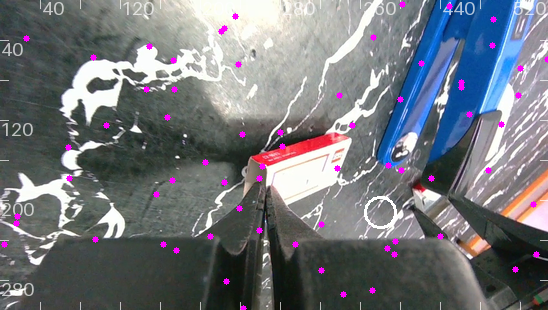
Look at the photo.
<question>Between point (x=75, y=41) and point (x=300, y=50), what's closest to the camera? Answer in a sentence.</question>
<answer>For point (x=75, y=41) versus point (x=300, y=50), closer to the camera is point (x=75, y=41).</answer>
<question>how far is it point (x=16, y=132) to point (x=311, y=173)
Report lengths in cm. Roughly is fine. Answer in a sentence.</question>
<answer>The actual distance between point (x=16, y=132) and point (x=311, y=173) is close to 14 centimeters.</answer>
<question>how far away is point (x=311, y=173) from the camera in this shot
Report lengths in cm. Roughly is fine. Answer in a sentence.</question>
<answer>The camera is separated from point (x=311, y=173) by 17 centimeters.</answer>
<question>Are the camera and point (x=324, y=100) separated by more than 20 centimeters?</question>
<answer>No.</answer>
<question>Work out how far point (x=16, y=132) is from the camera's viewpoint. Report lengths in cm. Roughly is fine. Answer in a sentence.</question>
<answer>Measured from the camera, point (x=16, y=132) is 10 centimeters away.</answer>
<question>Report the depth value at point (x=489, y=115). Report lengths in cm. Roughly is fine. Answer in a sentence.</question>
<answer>The range from the camera to point (x=489, y=115) is 16 centimeters.</answer>
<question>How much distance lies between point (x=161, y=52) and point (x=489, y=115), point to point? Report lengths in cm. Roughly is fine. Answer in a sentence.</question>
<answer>Point (x=489, y=115) lies at a distance from point (x=161, y=52) of about 18 centimeters.</answer>
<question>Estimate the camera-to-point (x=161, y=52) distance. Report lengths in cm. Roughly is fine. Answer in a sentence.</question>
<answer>The estimated depth of point (x=161, y=52) from the camera is 11 centimeters.</answer>
